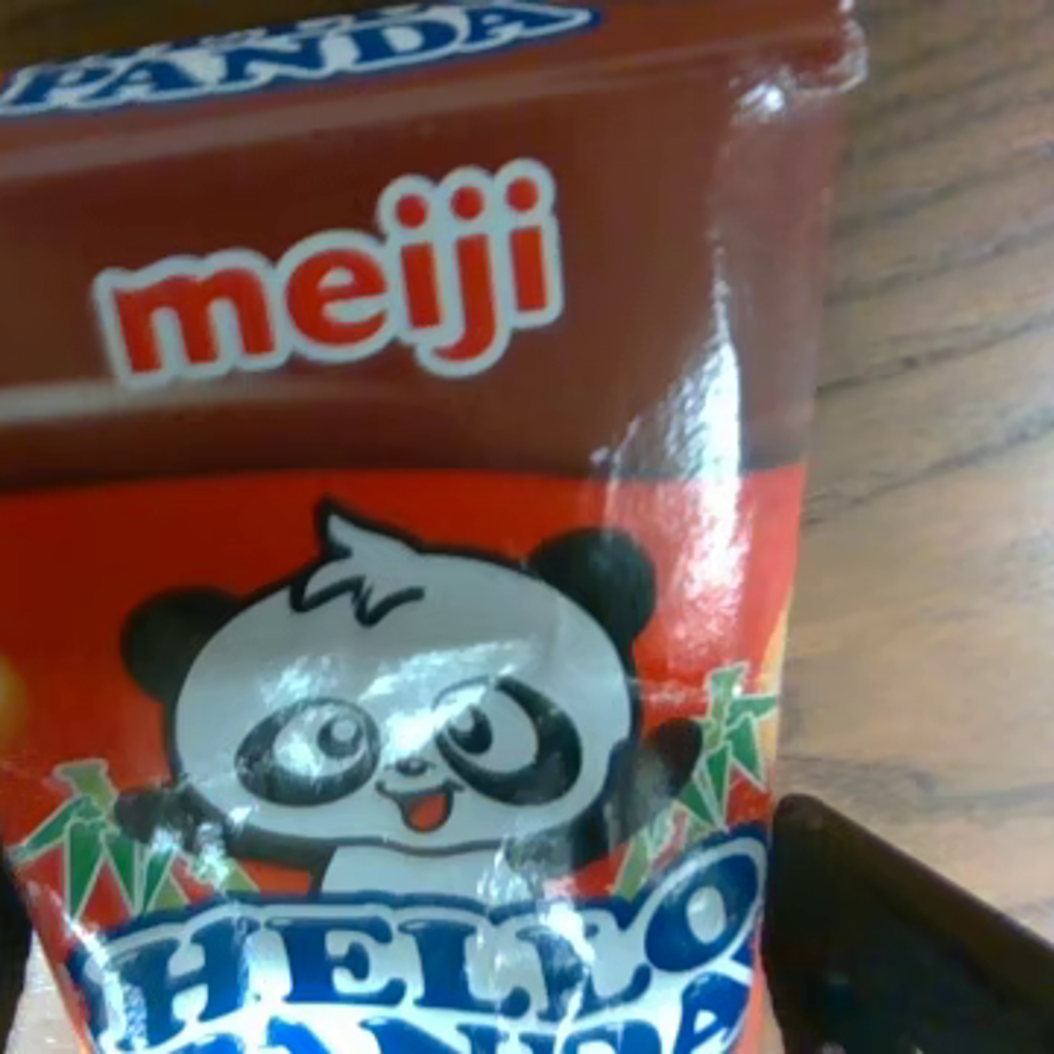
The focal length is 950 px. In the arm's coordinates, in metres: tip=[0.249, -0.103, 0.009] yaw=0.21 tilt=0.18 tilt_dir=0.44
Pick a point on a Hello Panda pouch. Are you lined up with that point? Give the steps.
Hello Panda pouch: pixel (294, 311)
Spot straight below the gripper: (359, 737)
Offset right in the image: about -0.010 m
Offset up in the image: about 0.059 m
Image right, in the arm's axes = (cos(yaw), sin(yaw)) = (cos(0.21), sin(0.21)) = (0.978, 0.208)
Image up, in the arm's axes = (-sin(yaw), cos(yaw)) = (-0.208, 0.978)
Move = offset right * image right + offset up * image up = -0.010 * (0.978, 0.208) + 0.059 * (-0.208, 0.978) = (-0.022, 0.056) m
Target = tip + move = (0.249, -0.103) + (-0.022, 0.056) = (0.227, -0.047) m
Length of the move = sqrt((-0.022)^2 + 0.056^2) = 0.060 m
Lined up (within 0.02 m)? 0.060 >= 0.02, so no
